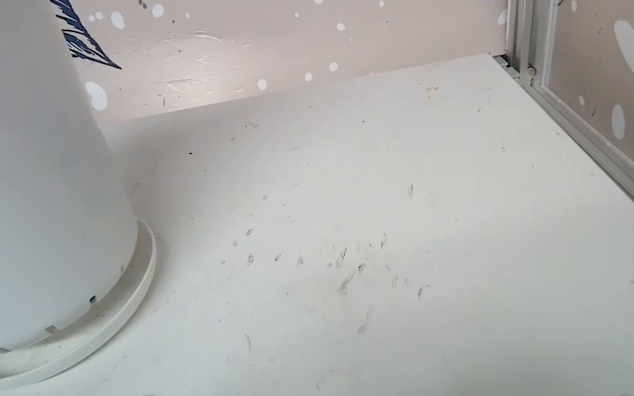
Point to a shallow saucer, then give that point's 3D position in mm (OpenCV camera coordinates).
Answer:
(28,370), at (-140, 79, 254)

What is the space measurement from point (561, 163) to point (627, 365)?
156 mm

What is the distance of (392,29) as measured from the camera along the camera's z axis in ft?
1.612

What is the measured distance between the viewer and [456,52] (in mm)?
508

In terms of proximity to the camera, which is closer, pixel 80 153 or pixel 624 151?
pixel 80 153

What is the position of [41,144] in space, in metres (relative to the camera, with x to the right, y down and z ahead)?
(-0.117, -0.023, 0.215)

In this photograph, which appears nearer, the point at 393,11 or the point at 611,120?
the point at 611,120

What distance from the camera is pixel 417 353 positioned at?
231 millimetres

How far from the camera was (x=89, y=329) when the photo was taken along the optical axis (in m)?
0.260

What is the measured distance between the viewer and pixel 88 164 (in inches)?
9.50

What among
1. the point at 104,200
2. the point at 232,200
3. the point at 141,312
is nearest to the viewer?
the point at 104,200

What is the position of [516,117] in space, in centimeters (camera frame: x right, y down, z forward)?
(17.6, -6.6, 37.0)

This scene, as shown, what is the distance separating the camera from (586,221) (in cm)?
27.0

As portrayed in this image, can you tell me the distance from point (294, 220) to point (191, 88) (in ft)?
0.821

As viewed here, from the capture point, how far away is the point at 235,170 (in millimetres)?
382

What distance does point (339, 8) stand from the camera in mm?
477

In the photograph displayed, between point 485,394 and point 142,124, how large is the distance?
1.299 feet

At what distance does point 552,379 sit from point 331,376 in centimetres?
10.7
